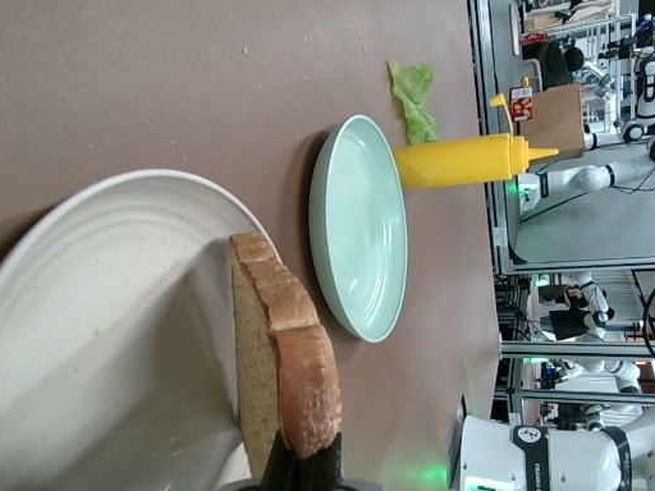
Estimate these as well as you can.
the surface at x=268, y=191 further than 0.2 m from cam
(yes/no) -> yes
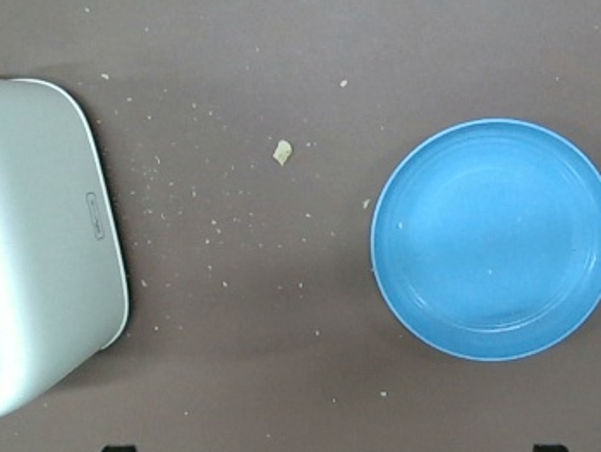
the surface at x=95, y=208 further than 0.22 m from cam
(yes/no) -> yes
